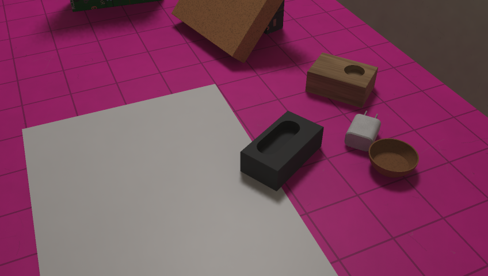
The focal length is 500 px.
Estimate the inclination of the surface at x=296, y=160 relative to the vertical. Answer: 0°.
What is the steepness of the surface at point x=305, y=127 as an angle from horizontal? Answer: 0°.
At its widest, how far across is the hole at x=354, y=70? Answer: 2.5 centimetres.
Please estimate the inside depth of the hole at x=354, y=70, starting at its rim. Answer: 0.9 centimetres.
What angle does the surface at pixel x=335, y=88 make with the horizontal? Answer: 90°.
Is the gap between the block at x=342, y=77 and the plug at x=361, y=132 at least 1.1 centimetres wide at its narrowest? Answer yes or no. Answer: Yes.
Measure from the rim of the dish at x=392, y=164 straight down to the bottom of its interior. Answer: 1.4 centimetres.
